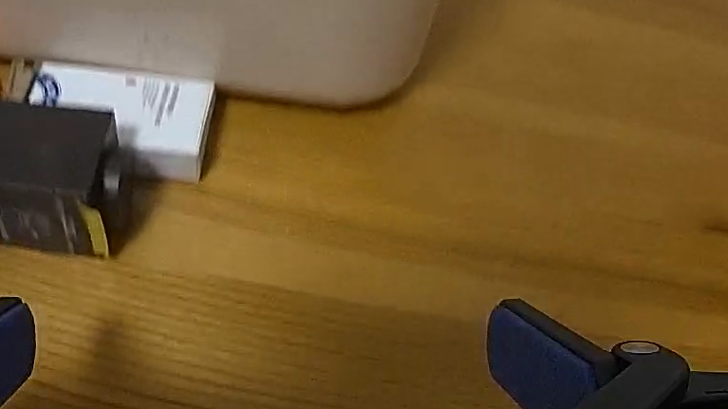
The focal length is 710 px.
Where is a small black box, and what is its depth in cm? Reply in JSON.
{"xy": [40, 171], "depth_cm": 18.6}
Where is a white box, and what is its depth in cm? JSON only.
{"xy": [161, 115], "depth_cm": 22.3}
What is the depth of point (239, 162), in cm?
23.2
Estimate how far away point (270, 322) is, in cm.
19.5
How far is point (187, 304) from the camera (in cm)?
19.7
